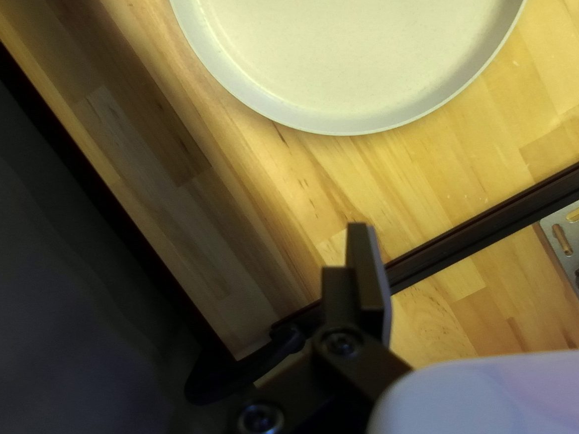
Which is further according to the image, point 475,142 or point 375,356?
point 475,142

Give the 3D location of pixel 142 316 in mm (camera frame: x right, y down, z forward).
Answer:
(-140, 96, 506)

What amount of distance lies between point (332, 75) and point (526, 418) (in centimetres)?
35.3

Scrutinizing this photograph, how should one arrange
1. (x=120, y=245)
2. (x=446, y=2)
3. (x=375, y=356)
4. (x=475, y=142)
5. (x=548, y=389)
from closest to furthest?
(x=548, y=389)
(x=375, y=356)
(x=446, y=2)
(x=475, y=142)
(x=120, y=245)

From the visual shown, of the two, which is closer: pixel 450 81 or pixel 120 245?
pixel 450 81

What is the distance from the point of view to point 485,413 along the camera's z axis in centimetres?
6.8

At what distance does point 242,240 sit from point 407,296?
0.147 m

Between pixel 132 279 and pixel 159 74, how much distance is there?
202mm

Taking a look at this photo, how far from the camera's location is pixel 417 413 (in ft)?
0.230

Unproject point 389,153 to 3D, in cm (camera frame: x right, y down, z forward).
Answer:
(7.7, -4.9, 41.2)

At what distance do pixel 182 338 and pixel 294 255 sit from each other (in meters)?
0.152

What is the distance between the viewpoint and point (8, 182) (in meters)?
0.479

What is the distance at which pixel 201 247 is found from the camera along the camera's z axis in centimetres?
44.8

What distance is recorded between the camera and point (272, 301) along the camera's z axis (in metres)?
0.457

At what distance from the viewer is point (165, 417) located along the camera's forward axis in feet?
1.524

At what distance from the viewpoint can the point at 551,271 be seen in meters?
0.425

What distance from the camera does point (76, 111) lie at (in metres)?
0.425

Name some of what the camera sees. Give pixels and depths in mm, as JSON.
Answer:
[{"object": "white plate", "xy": [350, 41], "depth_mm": 388}]
